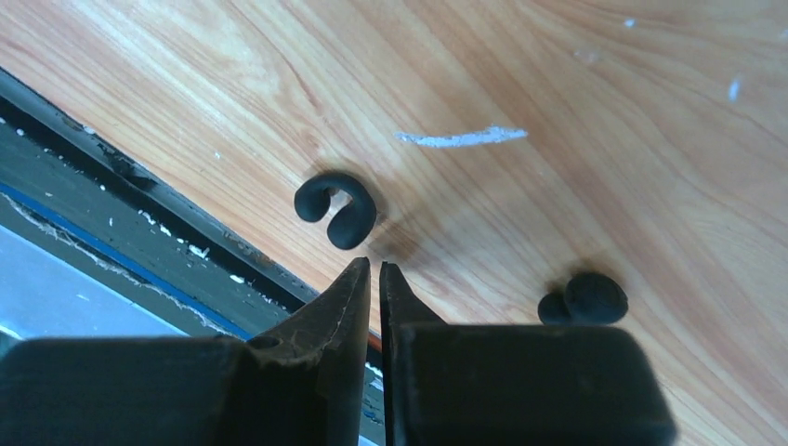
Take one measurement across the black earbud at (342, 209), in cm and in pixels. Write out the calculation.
True size ≈ 2.6 cm
Endpoints: (307, 181), (370, 232)
Apparent size = sqrt((370 - 307)^2 + (232 - 181)^2) = 81 px
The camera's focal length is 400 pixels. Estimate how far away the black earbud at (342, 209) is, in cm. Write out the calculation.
Distance from the camera = focal length * true size / apparent size = 400 * 2.6 / 81 = 12.8 cm
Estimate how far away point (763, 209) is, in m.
0.092
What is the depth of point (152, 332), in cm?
30.9
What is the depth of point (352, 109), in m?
0.108
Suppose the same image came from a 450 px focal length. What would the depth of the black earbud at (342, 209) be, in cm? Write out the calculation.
Distance from the camera = focal length * true size / apparent size = 450 * 2.6 / 81 = 14.4 cm
